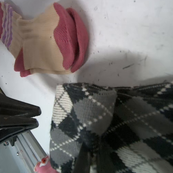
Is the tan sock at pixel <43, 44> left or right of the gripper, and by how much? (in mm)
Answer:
73 millimeters to the left
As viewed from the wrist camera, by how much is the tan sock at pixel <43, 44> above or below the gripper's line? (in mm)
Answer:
47 millimeters up
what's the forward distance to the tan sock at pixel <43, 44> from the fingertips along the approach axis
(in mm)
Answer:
114 millimeters
